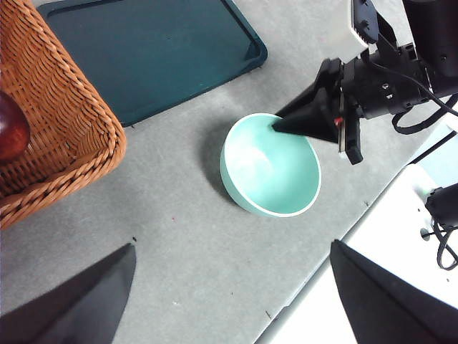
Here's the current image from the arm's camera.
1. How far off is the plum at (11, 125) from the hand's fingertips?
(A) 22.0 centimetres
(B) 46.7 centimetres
A
